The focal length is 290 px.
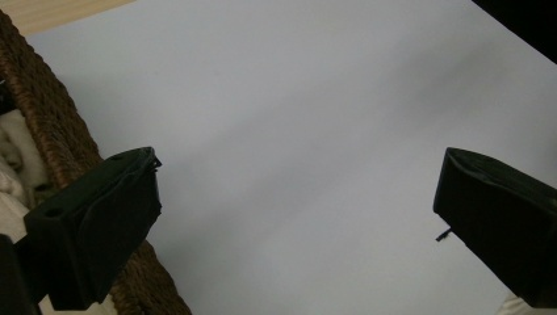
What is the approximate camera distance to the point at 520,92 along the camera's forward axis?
0.38 m

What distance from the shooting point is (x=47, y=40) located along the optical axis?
0.30 meters

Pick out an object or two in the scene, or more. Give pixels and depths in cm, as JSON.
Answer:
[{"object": "sheet", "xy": [296, 131], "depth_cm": 30.2}]

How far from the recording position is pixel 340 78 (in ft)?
1.12

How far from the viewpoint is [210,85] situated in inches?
12.18

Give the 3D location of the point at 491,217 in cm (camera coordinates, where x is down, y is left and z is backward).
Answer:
(1.4, -5.1, -6.7)

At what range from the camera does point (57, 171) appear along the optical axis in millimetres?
134

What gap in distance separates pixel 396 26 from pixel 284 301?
1.245ft

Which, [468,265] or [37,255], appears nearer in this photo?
[37,255]

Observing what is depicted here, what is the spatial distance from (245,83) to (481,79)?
319mm

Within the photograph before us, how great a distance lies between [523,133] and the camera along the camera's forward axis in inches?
13.89

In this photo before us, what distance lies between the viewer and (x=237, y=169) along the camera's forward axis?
0.900 ft

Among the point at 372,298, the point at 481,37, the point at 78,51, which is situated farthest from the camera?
the point at 481,37

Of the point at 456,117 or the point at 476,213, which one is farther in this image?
the point at 456,117

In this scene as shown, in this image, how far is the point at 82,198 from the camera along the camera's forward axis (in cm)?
6.3

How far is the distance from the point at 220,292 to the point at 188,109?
0.18m

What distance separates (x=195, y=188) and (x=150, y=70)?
14.4 cm

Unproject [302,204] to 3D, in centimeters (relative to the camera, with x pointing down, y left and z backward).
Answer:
(4.4, -2.3, -27.1)
